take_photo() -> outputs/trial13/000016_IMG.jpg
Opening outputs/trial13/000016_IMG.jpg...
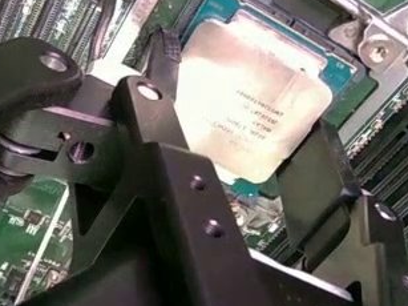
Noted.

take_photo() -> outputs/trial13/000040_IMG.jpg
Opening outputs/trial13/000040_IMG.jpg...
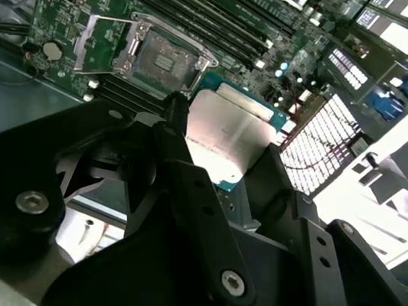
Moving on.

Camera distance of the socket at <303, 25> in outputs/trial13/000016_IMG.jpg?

14.1 cm

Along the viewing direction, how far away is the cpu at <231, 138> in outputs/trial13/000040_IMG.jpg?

15.3 cm

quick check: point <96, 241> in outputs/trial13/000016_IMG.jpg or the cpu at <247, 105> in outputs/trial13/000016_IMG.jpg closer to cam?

point <96, 241> in outputs/trial13/000016_IMG.jpg

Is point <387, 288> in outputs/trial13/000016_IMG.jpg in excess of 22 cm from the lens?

no

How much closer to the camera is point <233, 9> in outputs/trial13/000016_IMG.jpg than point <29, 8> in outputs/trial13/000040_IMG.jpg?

19.1 cm

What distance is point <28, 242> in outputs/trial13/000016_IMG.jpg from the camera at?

19.7 cm

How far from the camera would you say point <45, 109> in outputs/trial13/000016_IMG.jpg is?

10.2 cm

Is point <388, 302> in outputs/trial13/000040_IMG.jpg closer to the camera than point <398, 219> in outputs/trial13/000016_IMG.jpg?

yes

